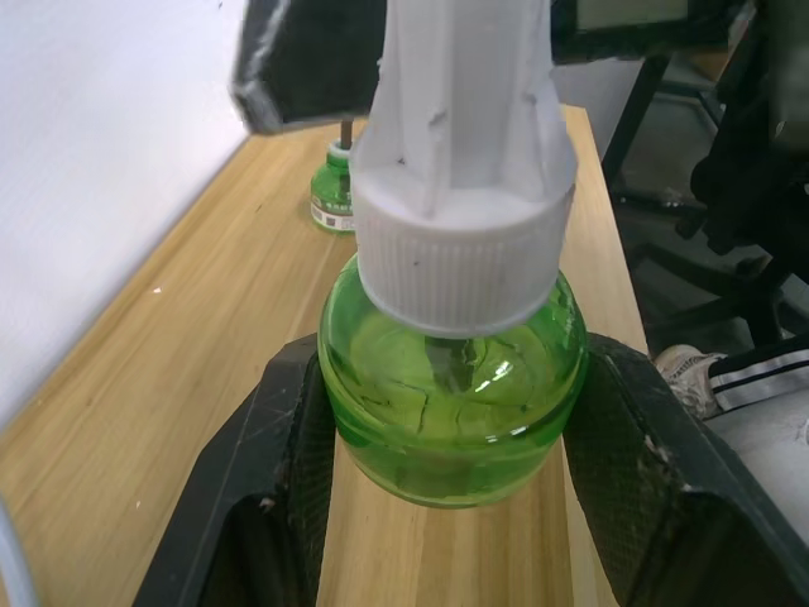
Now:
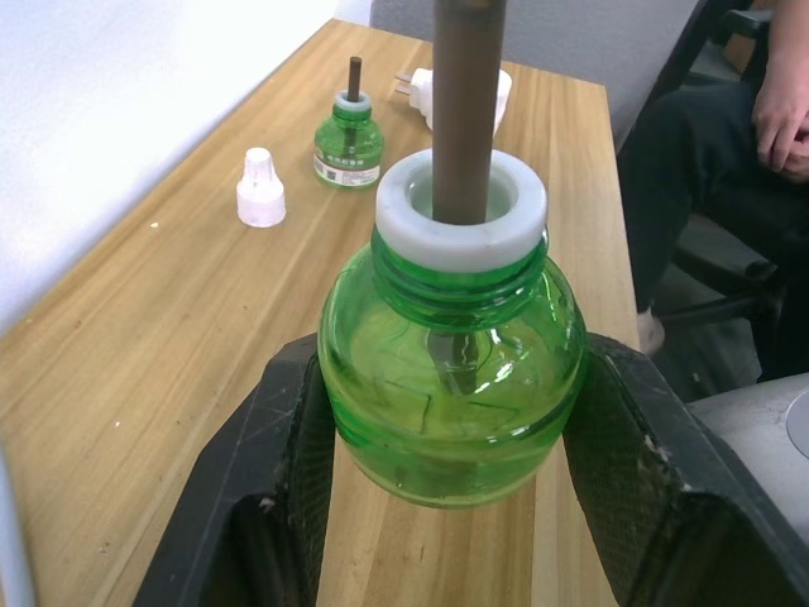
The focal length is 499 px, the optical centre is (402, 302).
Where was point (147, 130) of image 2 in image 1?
[143, 194]
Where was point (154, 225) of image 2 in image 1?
[158, 291]
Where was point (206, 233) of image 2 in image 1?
[210, 293]
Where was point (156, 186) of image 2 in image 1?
[155, 247]
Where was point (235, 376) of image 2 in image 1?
hidden
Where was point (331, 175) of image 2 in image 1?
[331, 221]
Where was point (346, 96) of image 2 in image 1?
[340, 145]
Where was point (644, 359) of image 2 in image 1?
on the gripper
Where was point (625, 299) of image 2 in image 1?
[633, 325]
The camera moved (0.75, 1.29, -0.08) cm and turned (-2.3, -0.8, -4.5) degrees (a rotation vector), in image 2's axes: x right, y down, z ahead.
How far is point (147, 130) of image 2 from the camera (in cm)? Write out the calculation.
Match in image 1: (143, 194)
Lens distortion: small
Without the rotation = (143, 194) rotated by (2.3, 0.8, 4.5) degrees = (159, 154)
Shift in y = 154 − 130 = 24 px
Pixels from centre = 154 − 302 = -148 px
Depth = (focal length × move down − pixels from centre × move ahead) / shift = (499 × 1.29 − (-148) × (-0.08)) / 24 = (643.71 − 11.84) / 24 = 631.87 / 24 = 26.3 cm
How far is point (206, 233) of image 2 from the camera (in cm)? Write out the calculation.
Match in image 1: (210, 293)
Lens distortion: small
Without the rotation = (210, 293) rotated by (2.3, 0.8, 4.5) degrees = (220, 258)
Shift in y = 258 − 233 = 25 px
Pixels from centre = 258 − 302 = -44 px
Depth = (focal length × move down − pixels from centre × move ahead) / shift = (499 × 1.29 − (-44) × (-0.08)) / 25 = (643.71 − 3.52) / 25 = 640.19 / 25 = 25.6 cm
